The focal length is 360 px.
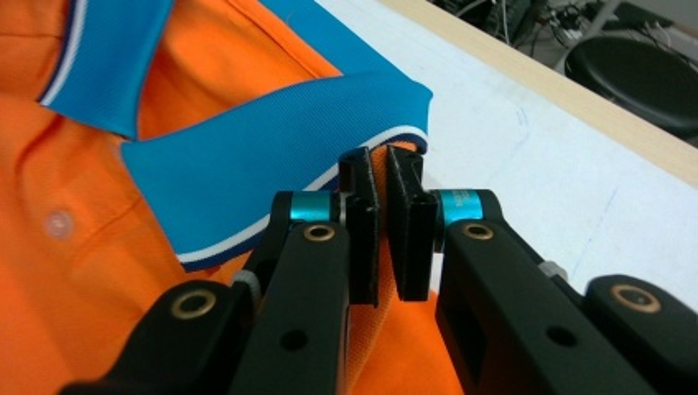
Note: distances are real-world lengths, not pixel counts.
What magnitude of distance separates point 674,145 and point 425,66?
0.779ft

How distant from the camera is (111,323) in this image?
0.513ft

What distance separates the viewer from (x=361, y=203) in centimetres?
8.6

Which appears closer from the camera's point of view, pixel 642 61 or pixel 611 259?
pixel 611 259

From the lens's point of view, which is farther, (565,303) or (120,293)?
(120,293)

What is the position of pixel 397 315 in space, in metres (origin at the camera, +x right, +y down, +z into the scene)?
(0.024, 0.058, 0.175)

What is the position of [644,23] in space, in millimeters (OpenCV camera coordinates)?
(1408, -824, 1692)

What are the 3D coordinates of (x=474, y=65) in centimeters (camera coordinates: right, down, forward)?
(11.2, -11.7, 31.6)

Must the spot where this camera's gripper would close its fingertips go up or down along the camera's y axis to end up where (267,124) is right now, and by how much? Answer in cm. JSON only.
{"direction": "up", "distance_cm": 3.3}

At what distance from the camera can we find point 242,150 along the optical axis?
12.9cm

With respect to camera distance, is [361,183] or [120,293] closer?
[361,183]

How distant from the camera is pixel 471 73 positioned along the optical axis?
0.310 metres

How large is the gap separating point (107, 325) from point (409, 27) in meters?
0.327

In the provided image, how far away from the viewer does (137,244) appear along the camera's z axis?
0.168m

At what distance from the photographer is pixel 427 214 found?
0.083m

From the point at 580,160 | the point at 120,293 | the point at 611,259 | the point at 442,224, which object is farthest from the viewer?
the point at 580,160

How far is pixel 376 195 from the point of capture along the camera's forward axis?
3.49 inches

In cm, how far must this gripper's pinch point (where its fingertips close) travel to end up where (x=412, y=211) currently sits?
3.0

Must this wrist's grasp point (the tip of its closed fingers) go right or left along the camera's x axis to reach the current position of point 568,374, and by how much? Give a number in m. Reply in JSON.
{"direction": "right", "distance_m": 0.018}

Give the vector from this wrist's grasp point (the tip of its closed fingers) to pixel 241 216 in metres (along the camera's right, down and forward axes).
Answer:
(-0.046, 0.000, 0.013)

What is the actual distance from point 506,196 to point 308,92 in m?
0.169

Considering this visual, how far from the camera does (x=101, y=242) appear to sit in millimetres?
165

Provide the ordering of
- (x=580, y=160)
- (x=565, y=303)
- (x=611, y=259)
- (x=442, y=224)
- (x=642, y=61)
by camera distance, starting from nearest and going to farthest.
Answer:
(x=565, y=303)
(x=442, y=224)
(x=611, y=259)
(x=580, y=160)
(x=642, y=61)

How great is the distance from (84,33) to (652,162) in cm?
40.3

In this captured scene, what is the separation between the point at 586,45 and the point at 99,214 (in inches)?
38.40

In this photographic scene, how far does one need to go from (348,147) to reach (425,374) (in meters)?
0.112

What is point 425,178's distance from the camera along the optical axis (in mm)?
240
